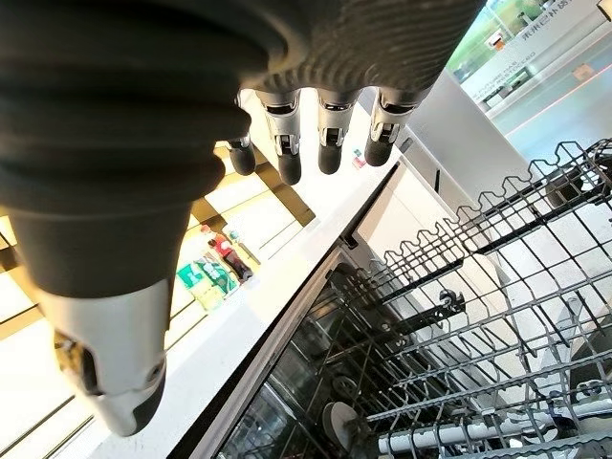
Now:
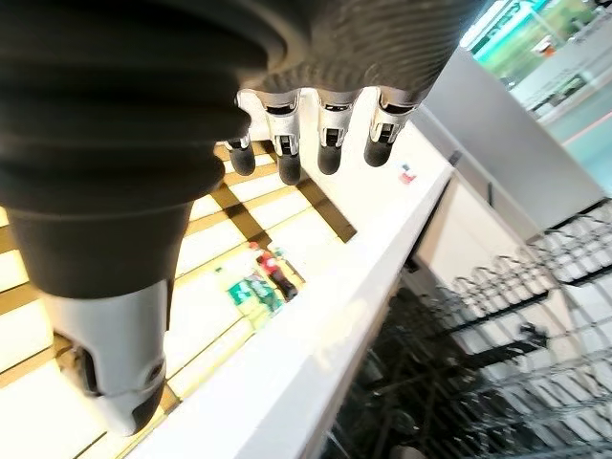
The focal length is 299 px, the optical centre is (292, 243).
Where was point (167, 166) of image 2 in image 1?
on the gripper
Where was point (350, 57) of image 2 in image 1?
on the gripper
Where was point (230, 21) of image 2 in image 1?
on the gripper
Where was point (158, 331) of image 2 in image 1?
on the gripper
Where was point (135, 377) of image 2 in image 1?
on the gripper
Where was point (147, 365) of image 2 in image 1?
on the gripper
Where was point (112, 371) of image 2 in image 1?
on the gripper
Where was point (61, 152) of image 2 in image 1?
on the gripper
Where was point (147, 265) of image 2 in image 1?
on the gripper
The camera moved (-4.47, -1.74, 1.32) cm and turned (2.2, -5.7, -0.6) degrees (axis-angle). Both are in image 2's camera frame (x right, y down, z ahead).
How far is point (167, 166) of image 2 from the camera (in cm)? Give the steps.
Match in image 1: it moves with the camera, so can't triangulate
Depth ≈ 4.5 cm
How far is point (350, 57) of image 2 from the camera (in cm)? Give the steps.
Match in image 1: it moves with the camera, so can't triangulate
Depth ≈ 6.6 cm
